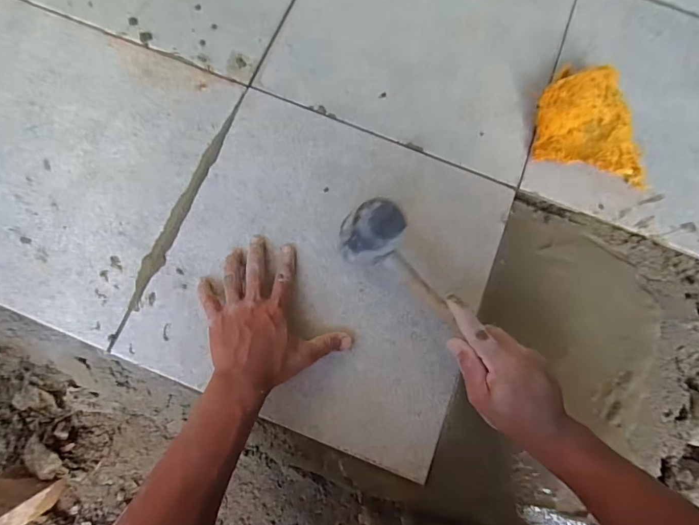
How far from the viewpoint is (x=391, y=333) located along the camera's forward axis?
495mm

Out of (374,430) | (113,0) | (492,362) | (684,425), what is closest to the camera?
(492,362)

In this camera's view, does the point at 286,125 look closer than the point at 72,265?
No

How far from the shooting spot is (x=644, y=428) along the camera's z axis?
19.40 inches

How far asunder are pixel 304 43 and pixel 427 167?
10.39 inches

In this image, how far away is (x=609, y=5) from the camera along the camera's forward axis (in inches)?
26.65

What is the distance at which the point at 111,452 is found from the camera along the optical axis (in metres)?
0.486

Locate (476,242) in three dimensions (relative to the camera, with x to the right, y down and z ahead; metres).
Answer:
(0.166, -0.025, 0.545)

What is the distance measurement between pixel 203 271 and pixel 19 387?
297 mm

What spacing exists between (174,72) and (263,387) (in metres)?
0.462

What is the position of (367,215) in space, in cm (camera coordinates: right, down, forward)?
(1.7, -4.5, 39.8)

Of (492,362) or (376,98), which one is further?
(376,98)

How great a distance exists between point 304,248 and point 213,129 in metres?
0.214

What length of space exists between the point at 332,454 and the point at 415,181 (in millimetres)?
368

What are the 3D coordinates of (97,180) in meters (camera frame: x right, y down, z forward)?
(-0.333, -0.108, 0.510)

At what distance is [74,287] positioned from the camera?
471 millimetres

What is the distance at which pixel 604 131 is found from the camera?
561 millimetres

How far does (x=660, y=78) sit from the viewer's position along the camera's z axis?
63.8 centimetres

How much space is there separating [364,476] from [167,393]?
26.0cm

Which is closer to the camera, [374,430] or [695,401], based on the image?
[374,430]

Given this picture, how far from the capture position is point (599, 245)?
55.6cm

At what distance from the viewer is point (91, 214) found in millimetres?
494

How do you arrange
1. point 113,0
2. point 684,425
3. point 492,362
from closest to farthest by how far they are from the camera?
point 492,362 < point 684,425 < point 113,0
